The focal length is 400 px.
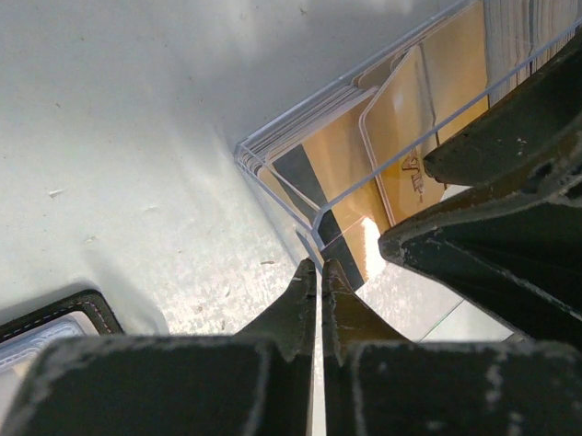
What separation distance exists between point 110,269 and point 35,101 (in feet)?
0.205

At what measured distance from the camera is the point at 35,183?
128mm

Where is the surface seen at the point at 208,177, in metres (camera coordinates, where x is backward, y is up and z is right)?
(-0.154, 0.015, -0.031)

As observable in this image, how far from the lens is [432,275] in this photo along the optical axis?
0.138 meters

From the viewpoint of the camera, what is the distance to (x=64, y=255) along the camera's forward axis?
14.2 cm

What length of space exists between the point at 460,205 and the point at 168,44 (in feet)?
0.336

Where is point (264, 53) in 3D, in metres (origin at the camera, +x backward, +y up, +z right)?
(-0.143, 0.059, -0.009)

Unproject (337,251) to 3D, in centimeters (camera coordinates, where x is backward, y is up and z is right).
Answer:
(-17.0, -1.4, 2.0)

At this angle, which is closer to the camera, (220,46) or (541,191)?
(541,191)

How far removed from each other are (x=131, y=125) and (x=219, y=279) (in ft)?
0.248

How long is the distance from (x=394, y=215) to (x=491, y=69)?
91mm

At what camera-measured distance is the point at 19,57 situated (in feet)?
0.368

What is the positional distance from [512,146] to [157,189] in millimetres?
134

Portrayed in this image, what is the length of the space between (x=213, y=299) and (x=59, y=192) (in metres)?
0.077

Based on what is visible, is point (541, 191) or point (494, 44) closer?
point (541, 191)

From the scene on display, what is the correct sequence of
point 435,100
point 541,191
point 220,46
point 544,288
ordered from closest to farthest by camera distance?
point 541,191
point 544,288
point 220,46
point 435,100

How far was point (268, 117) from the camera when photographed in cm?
15.5

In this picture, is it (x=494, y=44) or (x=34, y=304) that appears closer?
(x=34, y=304)

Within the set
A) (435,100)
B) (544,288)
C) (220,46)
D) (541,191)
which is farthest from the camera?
(435,100)

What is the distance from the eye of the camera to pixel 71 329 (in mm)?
146

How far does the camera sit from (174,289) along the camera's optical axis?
170 mm

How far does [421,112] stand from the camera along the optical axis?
17.2 cm

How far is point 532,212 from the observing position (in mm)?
99
